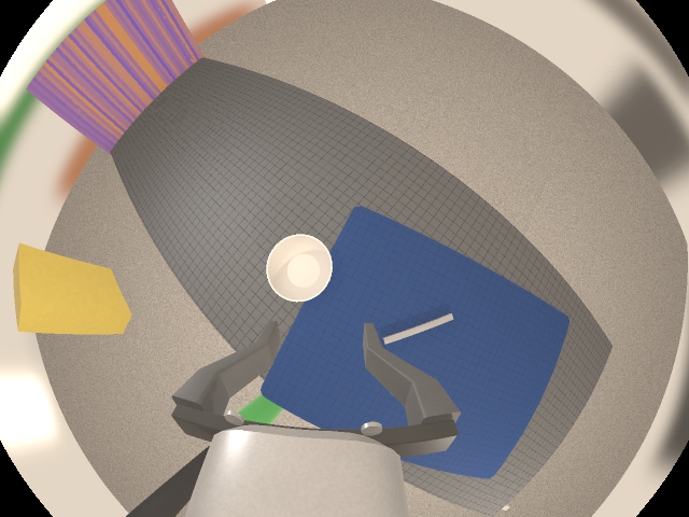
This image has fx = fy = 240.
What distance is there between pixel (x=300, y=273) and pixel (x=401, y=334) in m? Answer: 0.224
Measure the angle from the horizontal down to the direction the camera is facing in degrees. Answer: 78
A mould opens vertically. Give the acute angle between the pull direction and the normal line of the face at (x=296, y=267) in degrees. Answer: 1
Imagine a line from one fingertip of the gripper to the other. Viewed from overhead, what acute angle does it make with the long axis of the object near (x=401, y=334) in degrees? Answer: 17
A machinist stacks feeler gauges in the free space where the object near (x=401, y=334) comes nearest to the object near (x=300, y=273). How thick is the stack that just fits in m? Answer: 0.142
